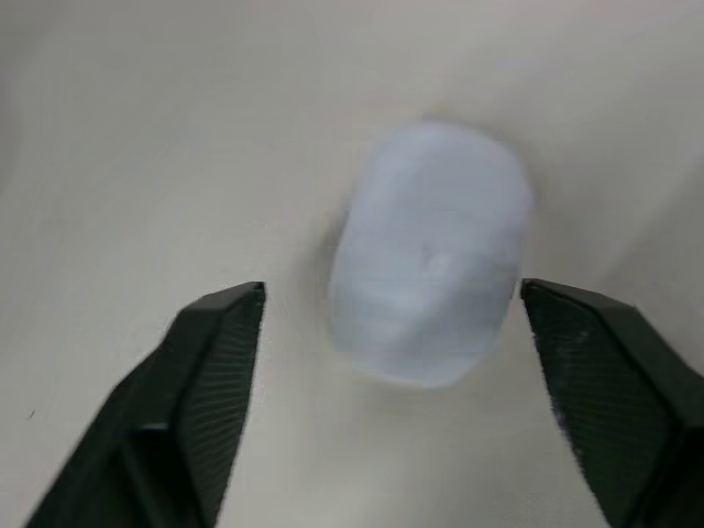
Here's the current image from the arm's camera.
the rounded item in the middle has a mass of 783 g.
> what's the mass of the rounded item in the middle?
its mass is 783 g.
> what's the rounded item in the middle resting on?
it's resting on a plain off-white surface.
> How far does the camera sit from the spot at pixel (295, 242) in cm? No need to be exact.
about 11 cm
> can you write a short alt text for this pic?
a blurry, pale rounded object sits on a light surface with two dark gripper fingers reaching in from below.
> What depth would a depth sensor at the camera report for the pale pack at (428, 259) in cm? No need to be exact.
about 9 cm
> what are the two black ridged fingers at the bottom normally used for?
they're used for gripping and picking things up.
